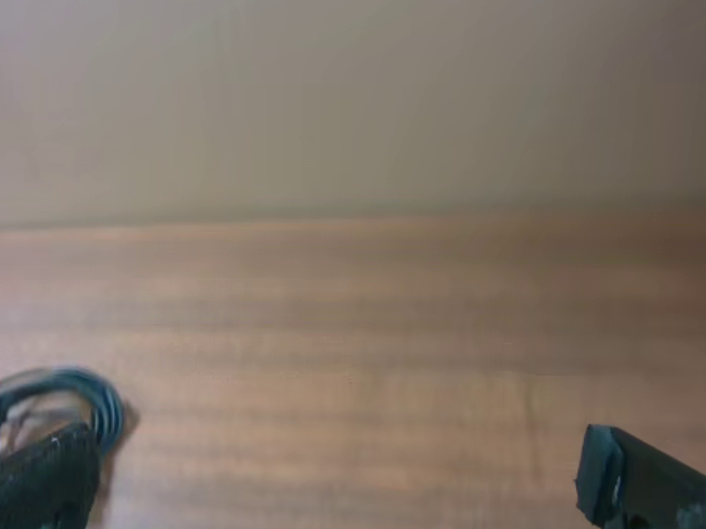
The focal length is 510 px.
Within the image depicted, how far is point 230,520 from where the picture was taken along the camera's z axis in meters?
0.28

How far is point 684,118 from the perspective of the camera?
55.2 centimetres

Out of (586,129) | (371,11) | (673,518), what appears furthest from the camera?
(586,129)

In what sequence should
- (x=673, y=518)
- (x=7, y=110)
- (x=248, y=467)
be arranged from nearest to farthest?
(x=673, y=518), (x=248, y=467), (x=7, y=110)

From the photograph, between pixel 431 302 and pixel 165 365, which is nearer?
pixel 165 365

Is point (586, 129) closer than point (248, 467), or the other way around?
point (248, 467)

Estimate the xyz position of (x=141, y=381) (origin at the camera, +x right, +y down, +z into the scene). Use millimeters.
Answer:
(-162, 89, 387)

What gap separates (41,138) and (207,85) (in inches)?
9.29

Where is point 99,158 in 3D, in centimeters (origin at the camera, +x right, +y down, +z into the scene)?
(-32.3, -13.5, 63.9)

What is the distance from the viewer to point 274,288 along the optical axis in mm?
491

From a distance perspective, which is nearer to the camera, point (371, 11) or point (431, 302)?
point (431, 302)

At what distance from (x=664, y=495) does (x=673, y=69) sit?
59.0cm

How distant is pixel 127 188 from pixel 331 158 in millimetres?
272

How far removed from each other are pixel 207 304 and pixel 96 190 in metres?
0.30

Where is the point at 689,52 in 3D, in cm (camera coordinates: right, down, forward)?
(34.6, -21.8, 52.0)

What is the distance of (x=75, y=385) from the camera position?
35.2cm

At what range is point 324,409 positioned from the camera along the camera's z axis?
34.6 cm

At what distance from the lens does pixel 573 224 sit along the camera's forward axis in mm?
560

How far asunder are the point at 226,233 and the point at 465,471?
42.4 centimetres

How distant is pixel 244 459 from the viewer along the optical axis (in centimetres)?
31.3

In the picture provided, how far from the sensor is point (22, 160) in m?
0.65

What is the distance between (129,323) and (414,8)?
0.42m

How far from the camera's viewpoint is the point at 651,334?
1.263 ft
